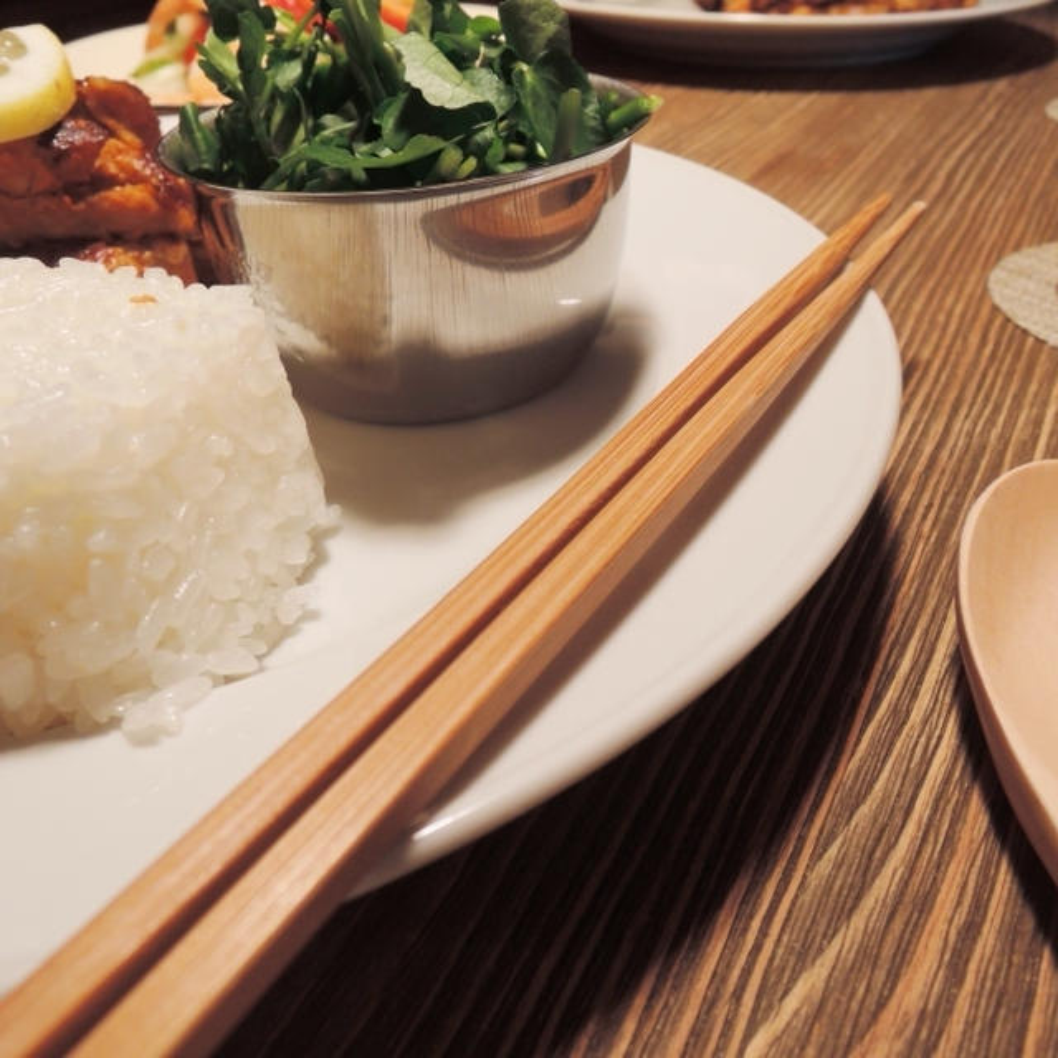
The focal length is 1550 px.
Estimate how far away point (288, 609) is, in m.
0.248
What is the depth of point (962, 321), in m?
0.352
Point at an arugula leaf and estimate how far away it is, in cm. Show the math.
Pixel: (435, 75)
Edges: (397, 38), (471, 104)
Size in pixels = √((471 − 397)² + (104 − 38)²) = 99 px
Physical size ≈ 1.8 cm
Distance = focal length × physical size ÷ size in pixels = 1550 × 1.8 ÷ 99 = 28.2 cm
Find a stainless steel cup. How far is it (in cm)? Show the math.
Pixel: (427, 283)
Edges: (219, 280), (615, 273)
Size in pixels = √((615 − 219)² + (280 − 273)²) = 396 px
Physical size ≈ 7.3 cm
Distance = focal length × physical size ÷ size in pixels = 1550 × 7.3 ÷ 396 = 28.6 cm
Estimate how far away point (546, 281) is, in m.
0.290
